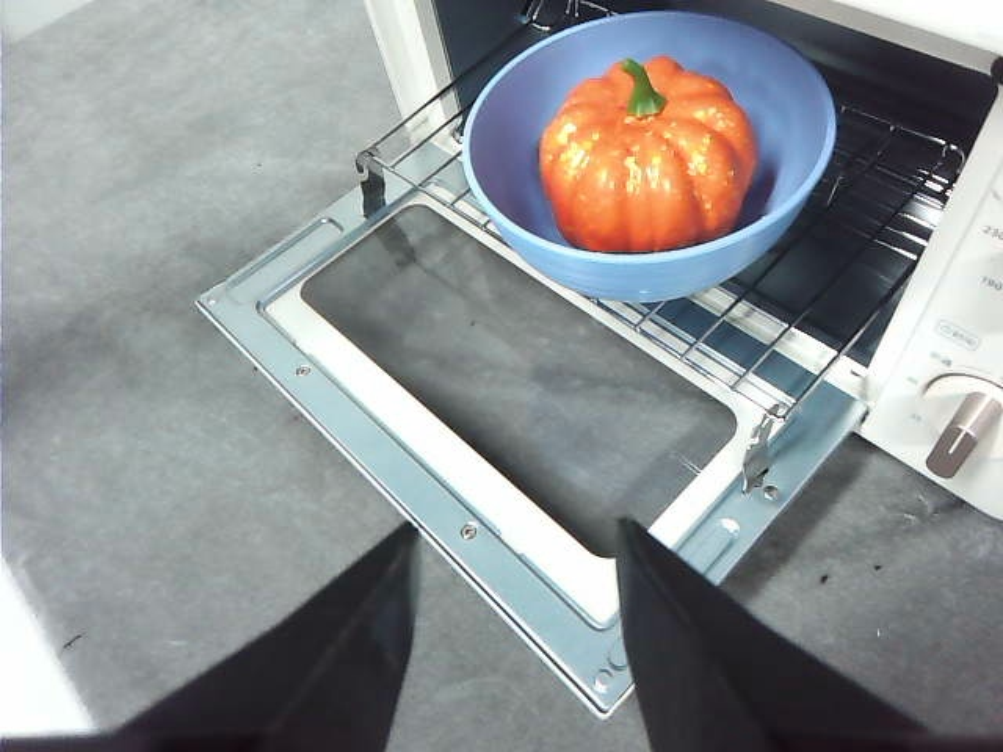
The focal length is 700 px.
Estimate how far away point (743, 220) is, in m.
0.28
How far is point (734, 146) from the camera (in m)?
0.25
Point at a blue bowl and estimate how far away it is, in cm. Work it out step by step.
Pixel: (785, 97)
Edges: (511, 245), (792, 49)
Apparent size = √((792 - 511)² + (245 - 49)²) = 343 px
Actual size ≈ 13.0 cm
Distance = focal length · actual size / apparent size = 700 · 13.0 / 343 = 26.5 cm
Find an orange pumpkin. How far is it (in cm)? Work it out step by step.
Pixel: (649, 144)
Edges: (539, 167), (754, 141)
Apparent size = √((754 - 539)² + (167 - 141)²) = 217 px
Actual size ≈ 7.9 cm
Distance = focal length · actual size / apparent size = 700 · 7.9 / 217 = 25.5 cm
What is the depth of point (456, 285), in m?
0.41
